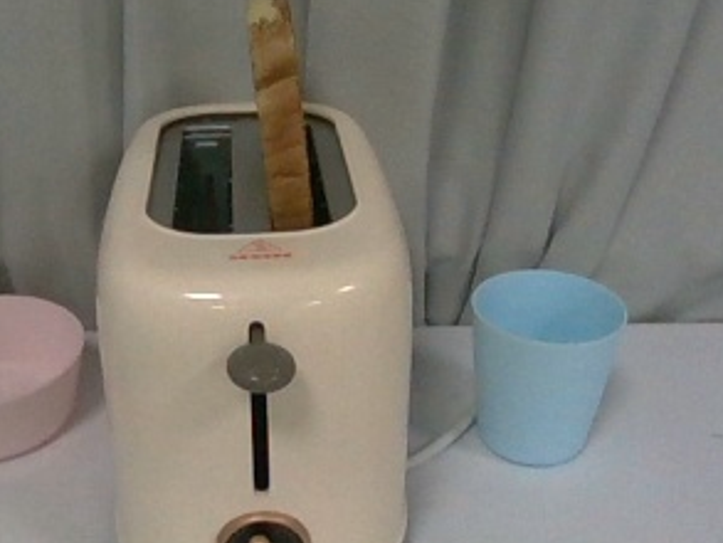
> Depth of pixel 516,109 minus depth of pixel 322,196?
11.1 cm
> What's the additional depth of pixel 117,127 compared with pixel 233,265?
16.9 cm
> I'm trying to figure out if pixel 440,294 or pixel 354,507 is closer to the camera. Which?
Pixel 354,507
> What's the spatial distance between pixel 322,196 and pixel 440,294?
19.4 cm
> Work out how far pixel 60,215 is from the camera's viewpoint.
54.5 cm
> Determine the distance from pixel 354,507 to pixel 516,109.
25.6 cm
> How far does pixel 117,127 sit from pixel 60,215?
6.3 cm
